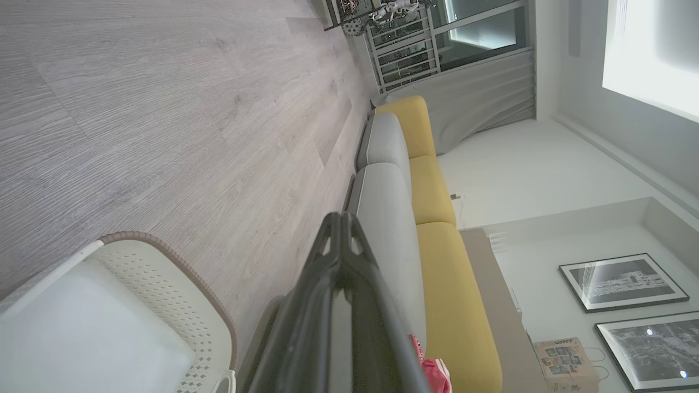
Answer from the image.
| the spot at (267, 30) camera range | 1.141 m. |
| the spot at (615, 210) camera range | 2.102 m. |
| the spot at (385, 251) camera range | 1.143 m. |
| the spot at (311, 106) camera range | 1.447 m. |
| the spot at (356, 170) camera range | 2.044 m. |
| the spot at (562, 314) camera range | 1.785 m. |
